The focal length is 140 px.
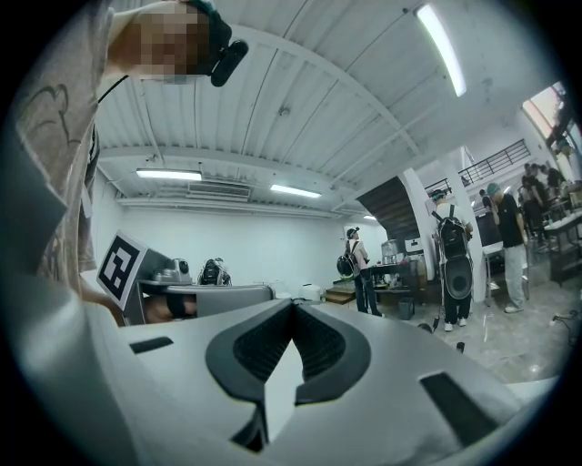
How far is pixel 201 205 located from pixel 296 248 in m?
2.600

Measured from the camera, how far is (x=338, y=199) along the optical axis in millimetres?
3864

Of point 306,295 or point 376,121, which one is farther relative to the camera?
point 306,295

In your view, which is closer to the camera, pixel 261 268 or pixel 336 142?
pixel 336 142

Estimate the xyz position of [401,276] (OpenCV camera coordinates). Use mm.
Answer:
(2251, 947, 2277)

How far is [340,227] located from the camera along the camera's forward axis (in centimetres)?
479.6

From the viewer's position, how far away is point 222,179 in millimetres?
2338

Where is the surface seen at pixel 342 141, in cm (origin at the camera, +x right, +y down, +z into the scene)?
(82.0, -141.9, 190.2)

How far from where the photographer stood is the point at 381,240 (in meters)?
5.382

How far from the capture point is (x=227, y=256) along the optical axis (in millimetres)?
2993

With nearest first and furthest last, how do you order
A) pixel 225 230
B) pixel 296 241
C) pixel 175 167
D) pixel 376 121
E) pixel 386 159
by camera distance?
pixel 376 121 → pixel 175 167 → pixel 386 159 → pixel 225 230 → pixel 296 241

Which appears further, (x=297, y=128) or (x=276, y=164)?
(x=276, y=164)

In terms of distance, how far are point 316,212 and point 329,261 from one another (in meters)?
1.617

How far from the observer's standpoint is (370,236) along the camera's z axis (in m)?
5.142

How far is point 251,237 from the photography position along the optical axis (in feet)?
11.006

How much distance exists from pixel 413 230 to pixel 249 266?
483.6 centimetres

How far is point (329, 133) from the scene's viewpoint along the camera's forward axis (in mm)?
1752

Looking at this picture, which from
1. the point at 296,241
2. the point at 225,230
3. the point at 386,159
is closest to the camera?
the point at 386,159

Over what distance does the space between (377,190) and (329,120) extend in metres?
2.422

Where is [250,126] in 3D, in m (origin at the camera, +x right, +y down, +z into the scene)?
(-0.534, -1.364, 1.508)

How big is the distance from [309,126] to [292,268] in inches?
124.83

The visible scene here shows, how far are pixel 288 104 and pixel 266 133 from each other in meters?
0.514

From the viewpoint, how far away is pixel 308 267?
150.08 inches
